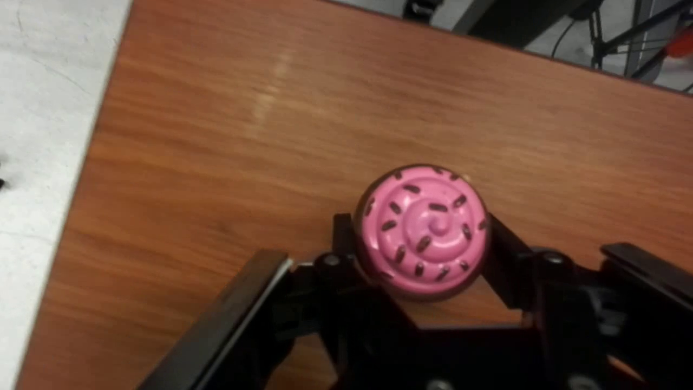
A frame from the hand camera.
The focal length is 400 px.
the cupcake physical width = 4.6 cm
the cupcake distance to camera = 12.8 cm
